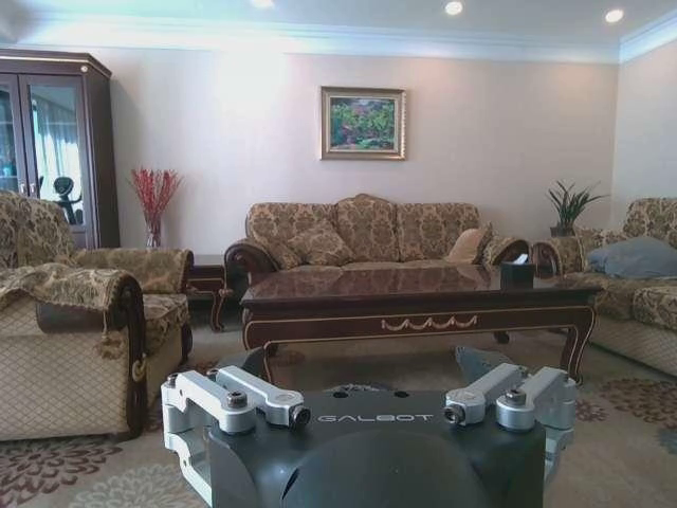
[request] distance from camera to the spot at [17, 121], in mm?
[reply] ~3086 millimetres
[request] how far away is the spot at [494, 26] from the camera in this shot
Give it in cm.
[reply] ~374.5 centimetres
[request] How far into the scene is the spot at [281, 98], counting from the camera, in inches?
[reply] ~146.3 inches
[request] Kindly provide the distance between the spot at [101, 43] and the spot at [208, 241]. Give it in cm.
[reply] ~187.0 centimetres
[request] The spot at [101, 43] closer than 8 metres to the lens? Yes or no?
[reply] Yes
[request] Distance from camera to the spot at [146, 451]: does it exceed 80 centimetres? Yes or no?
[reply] Yes
